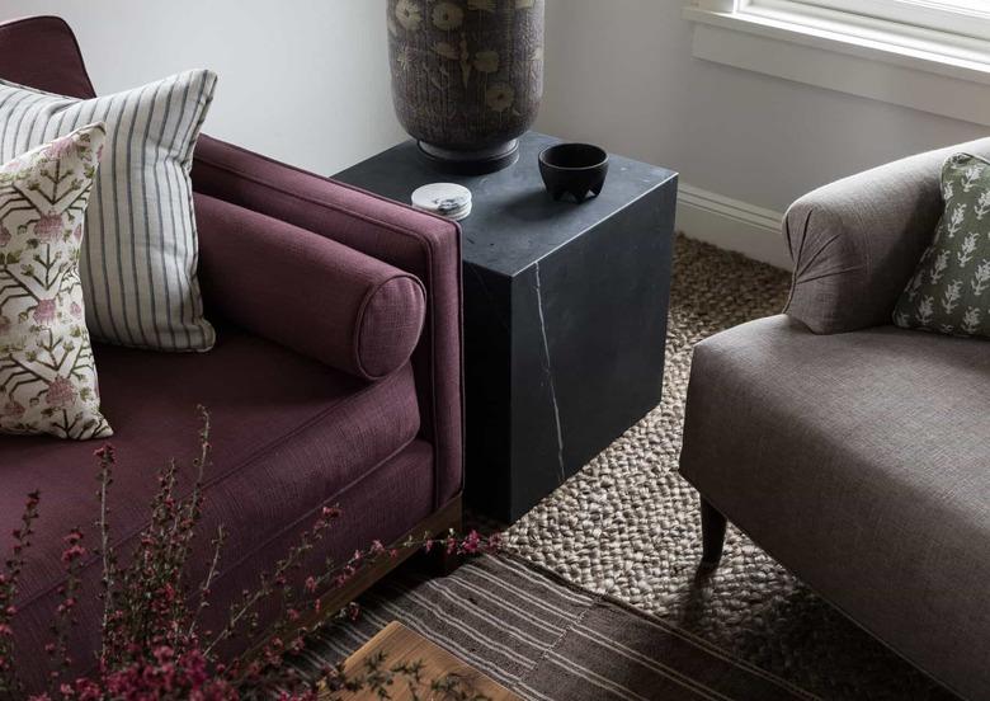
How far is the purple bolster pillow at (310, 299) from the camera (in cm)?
162.4
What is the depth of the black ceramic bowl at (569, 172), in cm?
199.4
